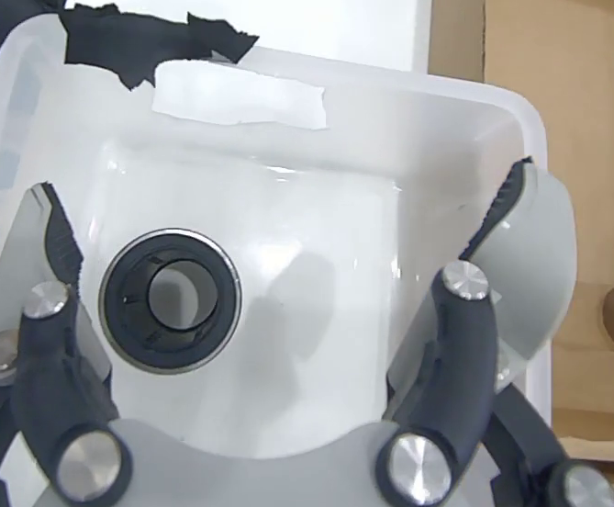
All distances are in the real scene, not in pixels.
Between the spot at <294, 385> and the spot at <121, 63>, the distance is 7 inches.
The real-world distance between the spot at <11, 204> and the spot at <173, 208> is approximately 4 inches.
Between the spot at <11, 204> and the spot at <193, 105>, the greater distance from the camera belongs to the spot at <193, 105>.
From the lens, the spot at <121, 63> is about 6 inches away.
Between the spot at <294, 385> and the spot at <81, 68>, the nearer to the camera turns out to be the spot at <81, 68>.
From where the picture was taken, the spot at <173, 208> is about 9 inches away.
